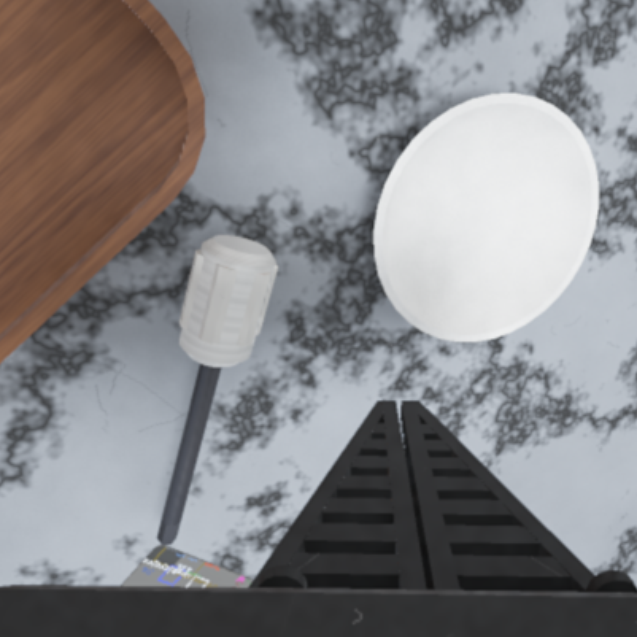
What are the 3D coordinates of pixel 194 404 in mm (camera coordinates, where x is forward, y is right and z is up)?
(184, -43, -29)

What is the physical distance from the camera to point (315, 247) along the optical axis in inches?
7.33

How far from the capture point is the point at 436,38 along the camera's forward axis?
0.164 meters

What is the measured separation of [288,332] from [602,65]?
16.4 centimetres

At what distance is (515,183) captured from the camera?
19.0cm

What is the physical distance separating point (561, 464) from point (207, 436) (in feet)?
0.630

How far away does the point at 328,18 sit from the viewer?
15.4 cm

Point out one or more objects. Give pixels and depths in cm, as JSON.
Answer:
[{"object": "screwdriver", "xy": [215, 340], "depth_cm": 16.4}, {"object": "bowl", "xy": [486, 218], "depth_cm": 19.4}]

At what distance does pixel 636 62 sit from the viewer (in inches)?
7.26

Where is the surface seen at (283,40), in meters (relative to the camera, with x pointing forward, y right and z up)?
(0.154, -0.011, 0.089)

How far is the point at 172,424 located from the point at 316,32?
15.2 cm

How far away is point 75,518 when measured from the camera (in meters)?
0.211

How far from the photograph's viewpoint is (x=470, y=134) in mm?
174

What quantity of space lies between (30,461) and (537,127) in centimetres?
22.2

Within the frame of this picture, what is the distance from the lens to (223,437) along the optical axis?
0.212 m
